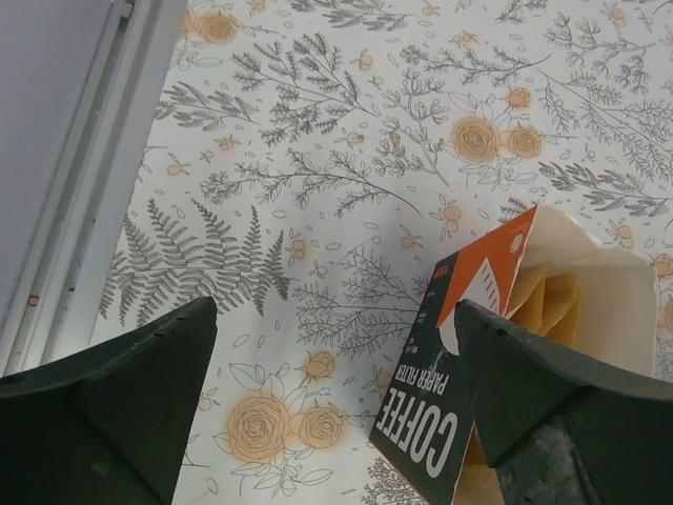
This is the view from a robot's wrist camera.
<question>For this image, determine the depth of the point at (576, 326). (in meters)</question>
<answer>Around 0.180 meters</answer>
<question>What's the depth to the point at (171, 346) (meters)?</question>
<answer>Around 0.111 meters</answer>
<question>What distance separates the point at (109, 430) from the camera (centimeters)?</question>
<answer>Around 8.1 centimeters</answer>
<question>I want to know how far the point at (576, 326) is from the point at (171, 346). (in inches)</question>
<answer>Around 6.5 inches</answer>
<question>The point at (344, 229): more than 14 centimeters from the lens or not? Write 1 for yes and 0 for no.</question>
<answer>1</answer>
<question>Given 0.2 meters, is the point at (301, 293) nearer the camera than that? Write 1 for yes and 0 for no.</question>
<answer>0</answer>
